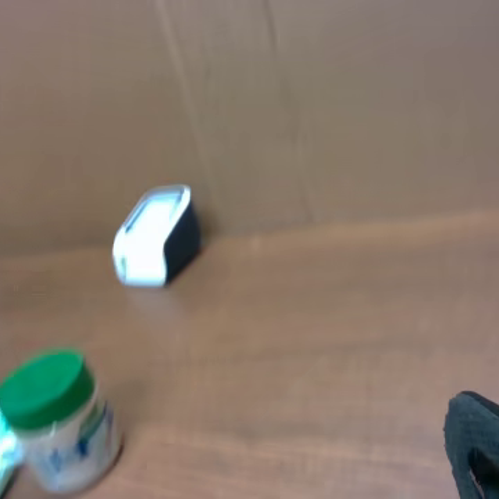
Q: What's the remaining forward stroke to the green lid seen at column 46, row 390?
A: The green lid seen at column 46, row 390: 16.5 centimeters.
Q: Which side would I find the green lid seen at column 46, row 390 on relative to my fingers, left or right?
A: That's left.
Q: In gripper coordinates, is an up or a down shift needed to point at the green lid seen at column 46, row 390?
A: You'd move down.
